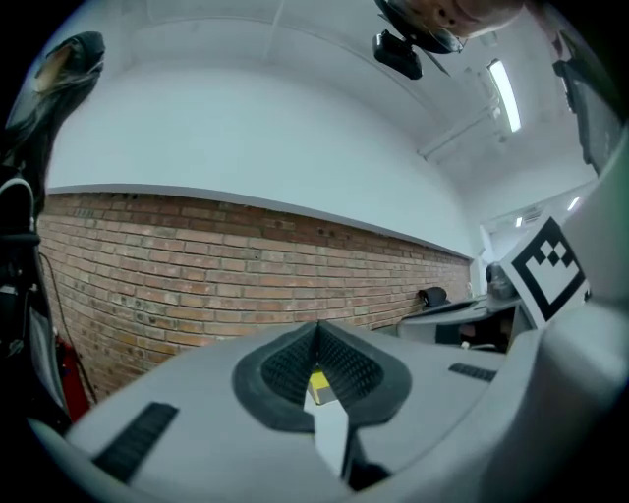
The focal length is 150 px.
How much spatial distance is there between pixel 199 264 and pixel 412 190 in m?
1.630

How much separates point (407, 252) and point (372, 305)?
23.22 inches

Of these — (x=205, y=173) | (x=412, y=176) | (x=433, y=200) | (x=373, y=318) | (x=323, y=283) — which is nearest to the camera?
(x=205, y=173)

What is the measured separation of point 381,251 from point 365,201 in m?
0.393

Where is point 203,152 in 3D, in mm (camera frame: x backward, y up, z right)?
(-504, 443, -505)

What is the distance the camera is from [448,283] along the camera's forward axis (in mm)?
1462

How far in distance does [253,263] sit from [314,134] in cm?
84.5

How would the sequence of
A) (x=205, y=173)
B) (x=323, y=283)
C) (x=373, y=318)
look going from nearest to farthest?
1. (x=205, y=173)
2. (x=323, y=283)
3. (x=373, y=318)

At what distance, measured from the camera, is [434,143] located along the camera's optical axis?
135.2cm

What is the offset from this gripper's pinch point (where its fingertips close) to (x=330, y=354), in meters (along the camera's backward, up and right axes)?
(0.020, -0.019, 0.002)

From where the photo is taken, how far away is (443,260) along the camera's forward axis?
1486mm

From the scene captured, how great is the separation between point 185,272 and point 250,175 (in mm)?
514

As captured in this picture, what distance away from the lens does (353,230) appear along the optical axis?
36.97 inches

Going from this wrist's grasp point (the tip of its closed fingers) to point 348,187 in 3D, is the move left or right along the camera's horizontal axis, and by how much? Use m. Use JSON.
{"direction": "right", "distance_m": 0.179}

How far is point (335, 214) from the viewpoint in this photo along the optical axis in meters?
0.728

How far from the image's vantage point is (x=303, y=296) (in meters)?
0.719

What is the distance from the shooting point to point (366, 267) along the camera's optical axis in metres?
0.921

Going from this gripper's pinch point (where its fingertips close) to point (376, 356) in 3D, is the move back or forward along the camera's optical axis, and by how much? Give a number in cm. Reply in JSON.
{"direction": "back", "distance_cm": 4.9}

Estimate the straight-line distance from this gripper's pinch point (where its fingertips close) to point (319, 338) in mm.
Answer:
16

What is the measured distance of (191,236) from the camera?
1.831 feet

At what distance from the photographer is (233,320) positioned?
0.564 metres

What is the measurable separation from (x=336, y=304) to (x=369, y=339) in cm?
75.1

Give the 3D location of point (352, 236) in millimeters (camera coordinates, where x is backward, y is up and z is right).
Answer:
(-925, 90, 233)

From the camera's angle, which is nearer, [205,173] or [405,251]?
[205,173]

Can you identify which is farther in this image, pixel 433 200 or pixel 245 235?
pixel 433 200

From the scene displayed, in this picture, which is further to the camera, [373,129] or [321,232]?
[373,129]

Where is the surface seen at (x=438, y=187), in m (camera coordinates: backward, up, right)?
(-1.561, 0.849, 1.648)
